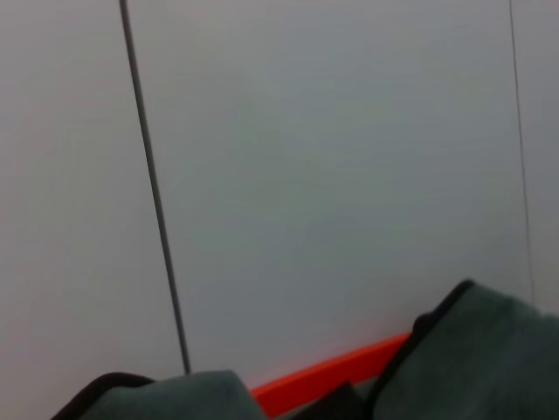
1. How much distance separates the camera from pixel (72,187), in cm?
32.8 cm.
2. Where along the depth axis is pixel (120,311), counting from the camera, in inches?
13.6 in.
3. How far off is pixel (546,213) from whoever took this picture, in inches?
22.6 in.
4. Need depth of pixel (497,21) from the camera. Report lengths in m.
0.519 m.
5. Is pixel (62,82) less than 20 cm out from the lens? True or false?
False.
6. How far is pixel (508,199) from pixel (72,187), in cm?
41.8 cm.
